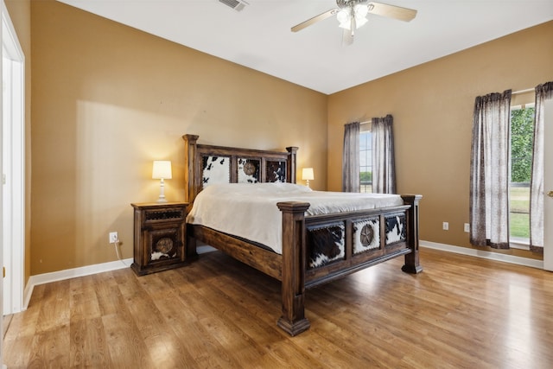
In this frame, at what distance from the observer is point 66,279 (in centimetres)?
269

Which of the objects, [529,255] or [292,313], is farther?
[529,255]

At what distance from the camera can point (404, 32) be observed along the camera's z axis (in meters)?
3.21

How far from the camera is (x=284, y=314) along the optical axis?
1829 millimetres

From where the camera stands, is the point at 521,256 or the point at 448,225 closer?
the point at 521,256

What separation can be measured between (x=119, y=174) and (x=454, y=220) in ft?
14.9

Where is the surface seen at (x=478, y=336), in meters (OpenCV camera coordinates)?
(1.32, 1.00, 1.69)

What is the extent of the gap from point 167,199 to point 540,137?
4617mm

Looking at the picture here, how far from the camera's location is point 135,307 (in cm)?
210

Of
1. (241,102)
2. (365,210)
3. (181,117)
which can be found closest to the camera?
(365,210)

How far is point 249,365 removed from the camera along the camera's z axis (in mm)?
1438

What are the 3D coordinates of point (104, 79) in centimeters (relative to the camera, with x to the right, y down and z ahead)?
(-198, -120, 296)

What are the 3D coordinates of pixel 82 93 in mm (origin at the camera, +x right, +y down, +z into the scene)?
(-2130, -996, 2828)

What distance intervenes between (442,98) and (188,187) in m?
3.90

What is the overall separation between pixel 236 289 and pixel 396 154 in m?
3.44

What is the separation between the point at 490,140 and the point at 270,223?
10.6 ft

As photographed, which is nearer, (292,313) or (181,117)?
(292,313)

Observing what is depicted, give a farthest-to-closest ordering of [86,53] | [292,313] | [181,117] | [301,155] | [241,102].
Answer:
[301,155] > [241,102] > [181,117] > [86,53] > [292,313]

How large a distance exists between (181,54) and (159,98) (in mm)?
729

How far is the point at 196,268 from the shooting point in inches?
121

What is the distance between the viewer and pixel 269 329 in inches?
70.3

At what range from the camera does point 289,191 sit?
3.83 meters

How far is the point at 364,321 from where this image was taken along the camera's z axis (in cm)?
189
